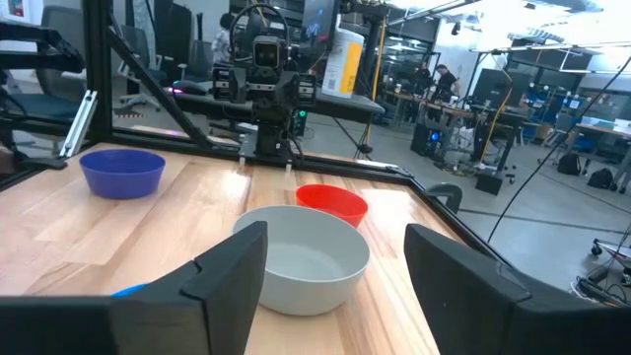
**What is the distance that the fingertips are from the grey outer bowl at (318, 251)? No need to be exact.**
0.32 m away.

